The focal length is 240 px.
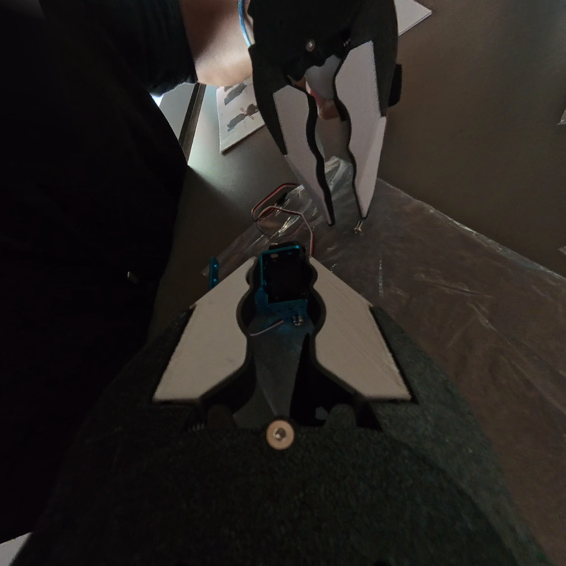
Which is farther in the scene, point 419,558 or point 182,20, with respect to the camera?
point 182,20

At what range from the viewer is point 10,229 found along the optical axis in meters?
0.176

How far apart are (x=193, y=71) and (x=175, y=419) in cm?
45.2

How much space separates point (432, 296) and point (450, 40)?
262 millimetres

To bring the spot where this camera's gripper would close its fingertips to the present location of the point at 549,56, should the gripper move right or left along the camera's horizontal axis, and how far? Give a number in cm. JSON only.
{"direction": "right", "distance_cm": 19.6}

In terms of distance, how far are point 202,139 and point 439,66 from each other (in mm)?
334

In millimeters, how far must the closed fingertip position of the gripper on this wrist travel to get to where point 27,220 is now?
201

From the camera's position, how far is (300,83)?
191 millimetres

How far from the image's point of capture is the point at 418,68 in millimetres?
232

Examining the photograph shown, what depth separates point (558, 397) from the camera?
0.106m

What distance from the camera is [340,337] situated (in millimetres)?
80

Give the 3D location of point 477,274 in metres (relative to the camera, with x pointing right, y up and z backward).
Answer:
(0.115, 0.005, -0.140)

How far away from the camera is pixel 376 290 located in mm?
163

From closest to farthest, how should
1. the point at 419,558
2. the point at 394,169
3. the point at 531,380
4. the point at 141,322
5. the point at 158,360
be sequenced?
the point at 419,558
the point at 158,360
the point at 531,380
the point at 394,169
the point at 141,322

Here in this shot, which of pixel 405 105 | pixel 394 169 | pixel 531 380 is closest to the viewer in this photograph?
pixel 531 380

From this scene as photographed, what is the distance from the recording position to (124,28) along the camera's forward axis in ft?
0.881

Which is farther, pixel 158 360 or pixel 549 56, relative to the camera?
pixel 549 56

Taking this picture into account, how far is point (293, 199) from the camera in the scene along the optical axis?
23.8 centimetres

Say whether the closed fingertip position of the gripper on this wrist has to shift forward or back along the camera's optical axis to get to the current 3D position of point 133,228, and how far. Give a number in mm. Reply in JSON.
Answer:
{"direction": "forward", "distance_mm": 116}

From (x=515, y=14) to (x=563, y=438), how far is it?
32.5 centimetres

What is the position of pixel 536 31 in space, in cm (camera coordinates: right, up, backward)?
(20.0, 19.9, -18.8)

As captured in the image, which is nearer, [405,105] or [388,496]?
[388,496]

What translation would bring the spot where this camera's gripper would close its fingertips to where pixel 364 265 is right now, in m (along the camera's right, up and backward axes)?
(0.061, -0.002, -0.023)

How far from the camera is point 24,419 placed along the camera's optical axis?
169mm

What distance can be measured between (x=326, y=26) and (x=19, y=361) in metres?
0.300

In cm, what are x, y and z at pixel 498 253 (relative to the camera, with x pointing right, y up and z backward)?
(12.6, 1.7, -13.9)

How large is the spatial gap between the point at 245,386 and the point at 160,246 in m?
0.280
